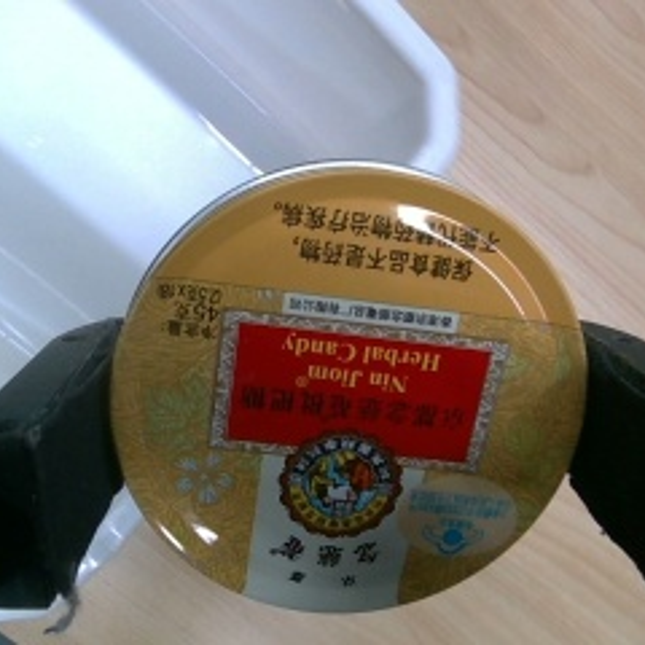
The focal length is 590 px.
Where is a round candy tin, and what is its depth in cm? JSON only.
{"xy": [350, 382], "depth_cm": 8.2}
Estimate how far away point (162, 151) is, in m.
0.252
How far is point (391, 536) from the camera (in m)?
0.088
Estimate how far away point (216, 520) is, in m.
0.087
